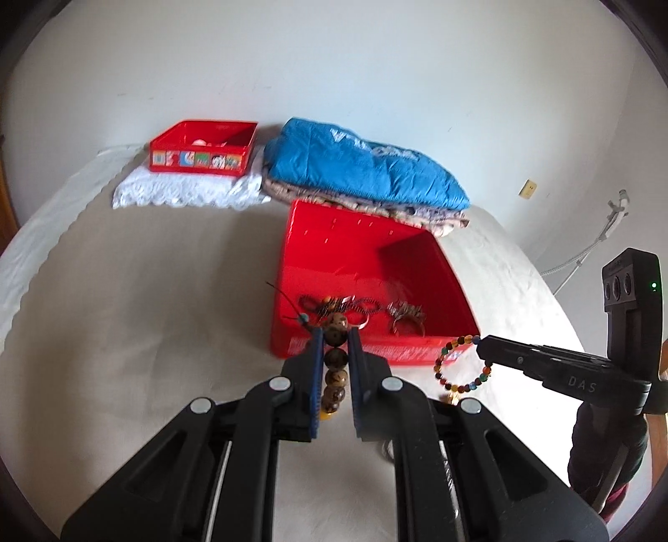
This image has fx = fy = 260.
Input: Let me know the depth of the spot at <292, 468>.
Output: The spot at <292, 468> sits about 18.4 cm away.
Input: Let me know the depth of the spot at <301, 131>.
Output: The spot at <301, 131> sits about 49.6 cm away.
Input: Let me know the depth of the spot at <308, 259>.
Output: The spot at <308, 259> sits about 39.3 cm away.
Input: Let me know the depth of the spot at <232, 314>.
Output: The spot at <232, 314> sits about 28.5 cm away.
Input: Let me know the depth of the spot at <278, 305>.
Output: The spot at <278, 305> sits about 23.5 cm away.
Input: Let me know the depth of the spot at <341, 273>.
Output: The spot at <341, 273> sits about 39.1 cm away.
